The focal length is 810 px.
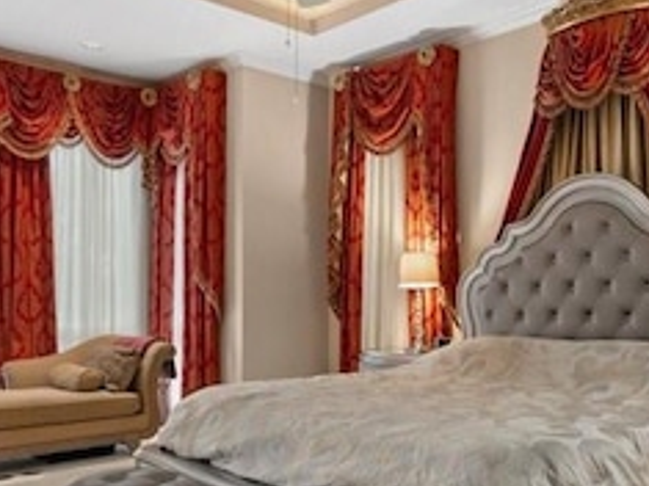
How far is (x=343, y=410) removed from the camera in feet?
9.62

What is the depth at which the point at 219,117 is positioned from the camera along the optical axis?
6.70 m

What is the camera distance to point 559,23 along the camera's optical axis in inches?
194

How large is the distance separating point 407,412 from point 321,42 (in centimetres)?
388

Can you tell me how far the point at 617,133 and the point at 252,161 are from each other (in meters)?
3.00

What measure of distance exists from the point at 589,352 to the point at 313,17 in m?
3.26

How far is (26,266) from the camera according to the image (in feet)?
21.8

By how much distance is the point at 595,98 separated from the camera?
4.67 m

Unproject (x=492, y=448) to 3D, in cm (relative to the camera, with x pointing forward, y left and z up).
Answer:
(219, -48, -59)

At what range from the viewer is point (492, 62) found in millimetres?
5627

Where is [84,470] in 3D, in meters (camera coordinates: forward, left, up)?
(5.46, 1.54, -1.53)

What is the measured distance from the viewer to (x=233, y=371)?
6560 millimetres

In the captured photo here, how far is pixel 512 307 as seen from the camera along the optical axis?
4799 millimetres

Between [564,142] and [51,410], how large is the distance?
3705mm

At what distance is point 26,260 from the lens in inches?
262

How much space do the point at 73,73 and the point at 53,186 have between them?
90 centimetres

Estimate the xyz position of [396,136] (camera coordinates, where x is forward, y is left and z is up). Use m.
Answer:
(6.10, -0.57, 0.76)
